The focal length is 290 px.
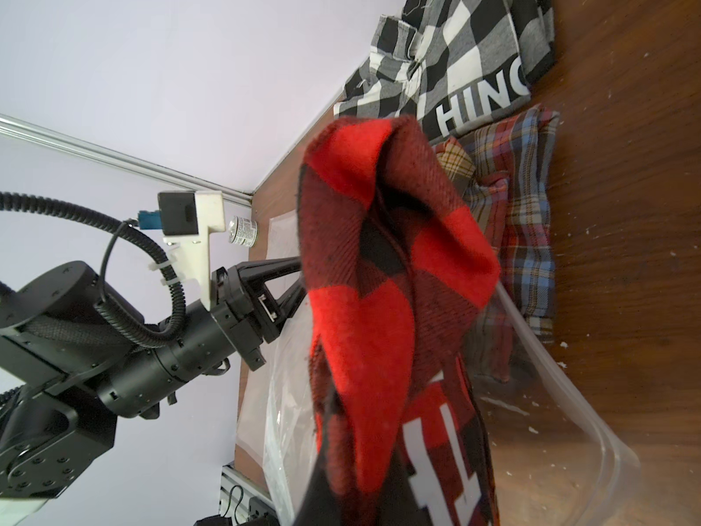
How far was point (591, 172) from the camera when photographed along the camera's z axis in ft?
0.88

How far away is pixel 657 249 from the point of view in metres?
0.23

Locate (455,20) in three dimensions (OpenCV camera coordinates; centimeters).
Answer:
(12.3, -26.8, 35.4)

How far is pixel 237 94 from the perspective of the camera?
579 mm

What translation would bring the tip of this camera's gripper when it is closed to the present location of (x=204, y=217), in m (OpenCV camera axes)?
(-0.114, -0.085, 0.136)

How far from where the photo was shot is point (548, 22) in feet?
0.99

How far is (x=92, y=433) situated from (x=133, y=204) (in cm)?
73.2

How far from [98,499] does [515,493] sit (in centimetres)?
82.9

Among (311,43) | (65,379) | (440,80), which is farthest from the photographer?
(311,43)

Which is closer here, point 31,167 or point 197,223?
point 197,223

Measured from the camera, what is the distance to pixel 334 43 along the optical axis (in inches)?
19.09

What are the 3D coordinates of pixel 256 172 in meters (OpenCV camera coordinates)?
(-0.267, -0.238, 0.814)

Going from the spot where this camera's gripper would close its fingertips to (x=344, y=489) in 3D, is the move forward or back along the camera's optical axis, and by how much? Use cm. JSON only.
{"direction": "back", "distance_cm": 3.1}

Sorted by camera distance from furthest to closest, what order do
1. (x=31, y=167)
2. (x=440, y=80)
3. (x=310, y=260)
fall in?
1. (x=31, y=167)
2. (x=440, y=80)
3. (x=310, y=260)

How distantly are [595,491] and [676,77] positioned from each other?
0.30 m

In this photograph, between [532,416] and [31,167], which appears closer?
[532,416]

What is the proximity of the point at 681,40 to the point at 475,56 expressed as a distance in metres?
0.15

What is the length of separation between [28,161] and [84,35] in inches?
14.14

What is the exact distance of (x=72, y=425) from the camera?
20.6 centimetres

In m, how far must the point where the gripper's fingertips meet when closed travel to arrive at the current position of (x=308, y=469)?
0.13

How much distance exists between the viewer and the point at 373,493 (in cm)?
6.7

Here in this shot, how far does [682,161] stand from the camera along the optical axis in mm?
229

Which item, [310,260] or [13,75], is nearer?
[310,260]

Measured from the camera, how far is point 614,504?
8.34 inches

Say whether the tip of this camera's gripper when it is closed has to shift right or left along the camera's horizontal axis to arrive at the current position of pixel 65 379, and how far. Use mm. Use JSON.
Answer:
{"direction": "left", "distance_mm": 203}

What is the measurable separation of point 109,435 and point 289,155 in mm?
648

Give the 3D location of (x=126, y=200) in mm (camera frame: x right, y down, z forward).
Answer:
(-603, -157, 759)
